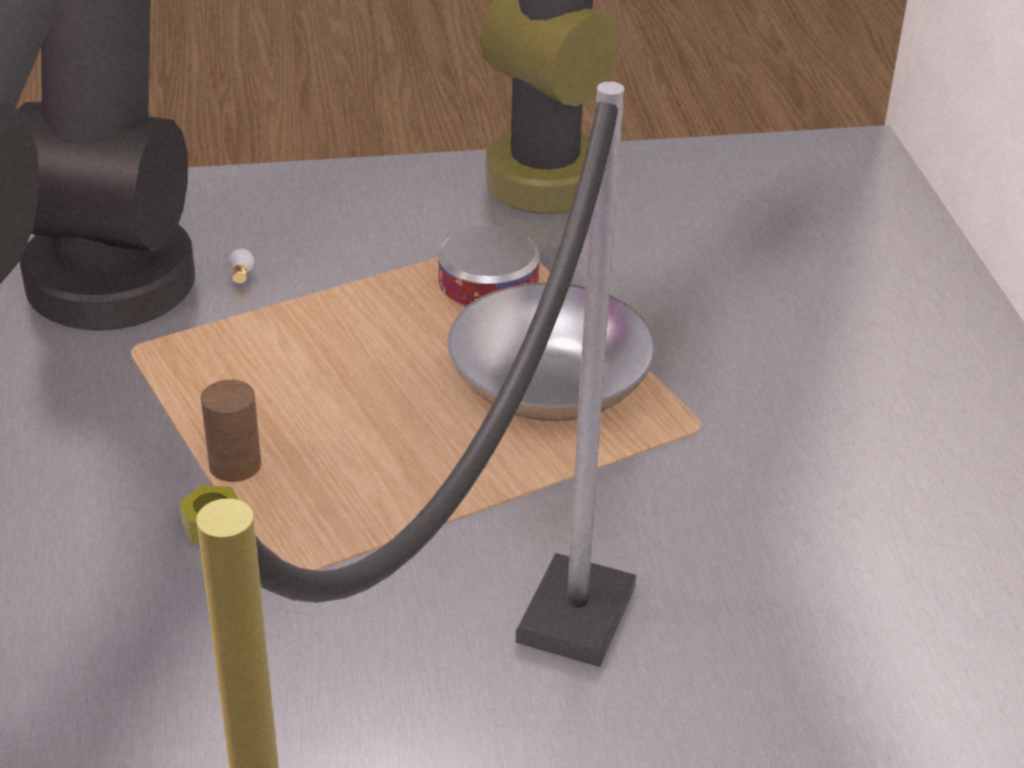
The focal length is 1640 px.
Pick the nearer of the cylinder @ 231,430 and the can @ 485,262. Between the cylinder @ 231,430 and the can @ 485,262, the lens is nearest to the cylinder.
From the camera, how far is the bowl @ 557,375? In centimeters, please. Along the camera's viewing axis, the bowl @ 557,375 is 130 centimeters out.
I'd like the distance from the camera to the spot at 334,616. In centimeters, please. In this image, the depth of the spot at 334,616 is roughly 109 centimeters.
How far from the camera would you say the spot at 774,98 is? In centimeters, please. The camera is separated from the spot at 774,98 by 361 centimeters.
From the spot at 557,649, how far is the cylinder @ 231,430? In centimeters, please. The vector from the spot at 557,649 to the cylinder @ 231,430 has a length of 28 centimeters.
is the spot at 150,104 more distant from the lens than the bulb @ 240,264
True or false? true
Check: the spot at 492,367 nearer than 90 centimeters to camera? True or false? false
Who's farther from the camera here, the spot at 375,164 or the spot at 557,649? Between the spot at 375,164 and the spot at 557,649, the greater distance from the camera belongs to the spot at 375,164.
